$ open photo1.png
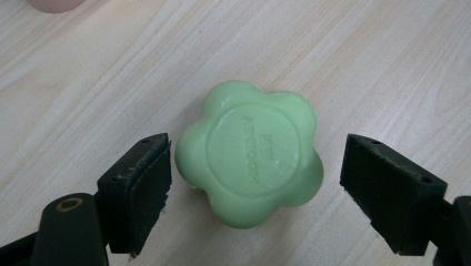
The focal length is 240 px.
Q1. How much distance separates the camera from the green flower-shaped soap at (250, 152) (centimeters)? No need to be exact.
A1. roughly 10 centimeters

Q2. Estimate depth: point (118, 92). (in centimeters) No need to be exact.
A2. roughly 13 centimeters

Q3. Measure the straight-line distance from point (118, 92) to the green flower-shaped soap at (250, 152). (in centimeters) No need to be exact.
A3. roughly 9 centimeters

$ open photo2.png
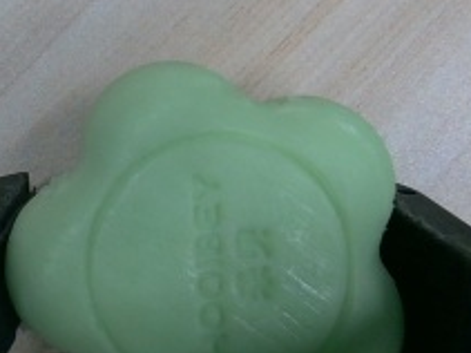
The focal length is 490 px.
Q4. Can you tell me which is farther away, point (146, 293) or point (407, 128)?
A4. point (407, 128)

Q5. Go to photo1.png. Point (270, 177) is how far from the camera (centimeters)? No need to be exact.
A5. roughly 9 centimeters

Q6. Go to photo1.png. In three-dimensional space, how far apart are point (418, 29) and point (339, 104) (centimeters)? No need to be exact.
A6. roughly 7 centimeters

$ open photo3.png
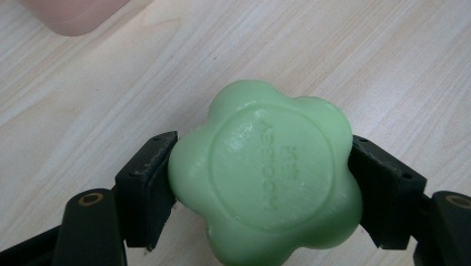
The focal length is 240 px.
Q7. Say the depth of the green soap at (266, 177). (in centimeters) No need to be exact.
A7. roughly 7 centimeters

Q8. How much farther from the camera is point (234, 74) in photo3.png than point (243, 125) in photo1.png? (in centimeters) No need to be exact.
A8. 4 centimeters

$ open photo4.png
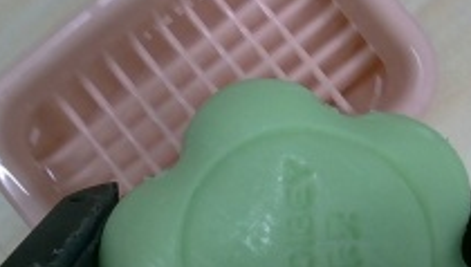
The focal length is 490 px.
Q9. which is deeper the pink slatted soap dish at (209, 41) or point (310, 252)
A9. the pink slatted soap dish at (209, 41)

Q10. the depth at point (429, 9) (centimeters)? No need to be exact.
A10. roughly 18 centimeters

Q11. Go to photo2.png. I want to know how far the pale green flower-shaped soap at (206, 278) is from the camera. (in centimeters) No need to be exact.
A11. roughly 7 centimeters

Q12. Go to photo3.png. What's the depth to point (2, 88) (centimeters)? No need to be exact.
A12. roughly 14 centimeters

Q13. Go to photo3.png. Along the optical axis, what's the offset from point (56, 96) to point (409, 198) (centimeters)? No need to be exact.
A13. roughly -7 centimeters

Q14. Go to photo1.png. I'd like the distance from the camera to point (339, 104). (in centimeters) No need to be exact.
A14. roughly 14 centimeters

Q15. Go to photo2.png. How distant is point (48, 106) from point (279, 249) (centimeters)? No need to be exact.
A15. roughly 6 centimeters

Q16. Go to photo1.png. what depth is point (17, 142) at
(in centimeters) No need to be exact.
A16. roughly 13 centimeters

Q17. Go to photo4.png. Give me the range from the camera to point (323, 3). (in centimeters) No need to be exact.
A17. roughly 16 centimeters

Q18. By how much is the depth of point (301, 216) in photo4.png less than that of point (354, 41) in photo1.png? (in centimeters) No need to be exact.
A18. 7 centimeters

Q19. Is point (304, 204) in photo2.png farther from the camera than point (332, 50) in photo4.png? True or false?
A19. false

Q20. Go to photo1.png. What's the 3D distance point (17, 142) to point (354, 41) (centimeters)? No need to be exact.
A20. roughly 20 centimeters

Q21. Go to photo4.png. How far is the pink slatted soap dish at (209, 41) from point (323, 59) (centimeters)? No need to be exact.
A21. roughly 4 centimeters

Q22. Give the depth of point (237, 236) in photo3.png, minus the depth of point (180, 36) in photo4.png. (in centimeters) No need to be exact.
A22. -9 centimeters

